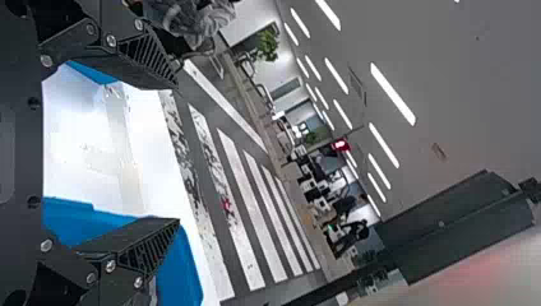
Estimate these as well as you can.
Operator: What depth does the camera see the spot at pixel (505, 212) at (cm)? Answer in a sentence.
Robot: The spot at pixel (505, 212) sits 138.7 centimeters from the camera.
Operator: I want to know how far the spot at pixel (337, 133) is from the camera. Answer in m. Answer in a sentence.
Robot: From the viewpoint of this photo, the spot at pixel (337, 133) is 9.170 meters away.
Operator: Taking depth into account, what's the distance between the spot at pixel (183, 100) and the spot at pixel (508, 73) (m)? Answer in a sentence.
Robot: Between the spot at pixel (183, 100) and the spot at pixel (508, 73), the distance is 3.204 meters.
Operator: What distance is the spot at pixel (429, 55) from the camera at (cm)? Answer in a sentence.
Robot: The spot at pixel (429, 55) sits 314.8 centimeters from the camera.
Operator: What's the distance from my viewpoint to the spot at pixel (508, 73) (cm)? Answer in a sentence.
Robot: The distance between the lens and the spot at pixel (508, 73) is 225.2 centimeters.
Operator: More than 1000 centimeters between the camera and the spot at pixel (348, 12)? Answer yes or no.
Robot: No.
